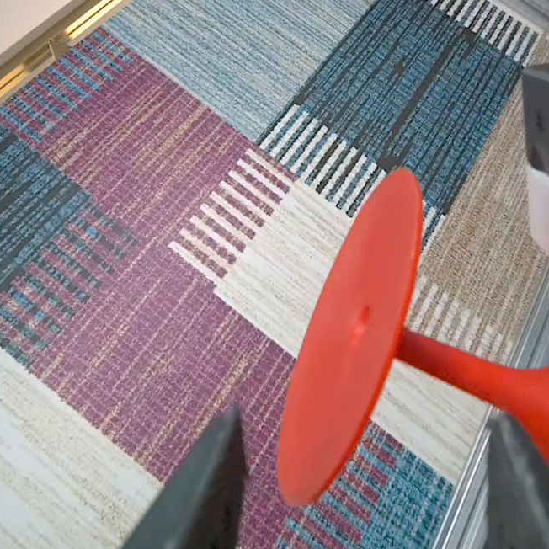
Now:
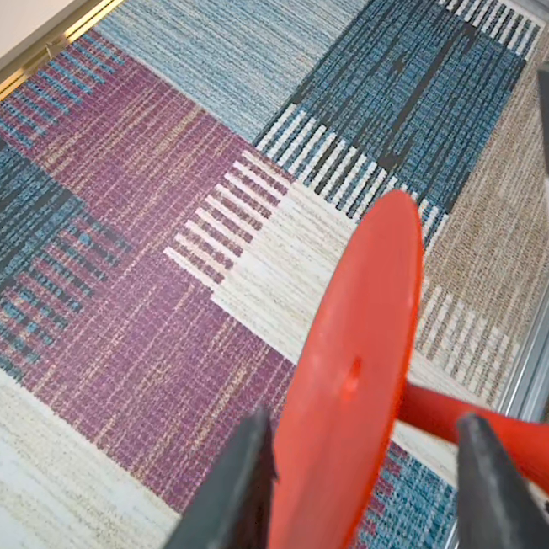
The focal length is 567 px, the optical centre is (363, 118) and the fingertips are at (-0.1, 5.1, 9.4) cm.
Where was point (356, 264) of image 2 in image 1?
[364, 229]
